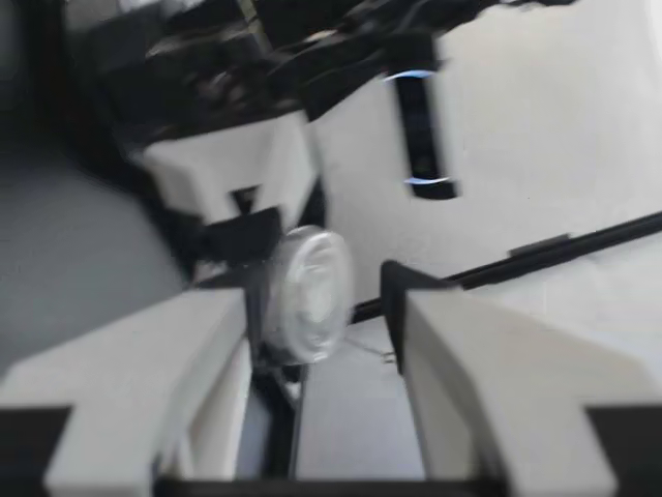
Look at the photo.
Query: How far off is point <59, 334> from whoever took this picture? Measure in cm.
Result: 45
Query: What's the z-distance of point <86, 316> from the camera? Measure in cm.
Result: 48
Query: Who's farther from the camera here, point <611, 202> or point <56, 302>?
Result: point <611, 202>
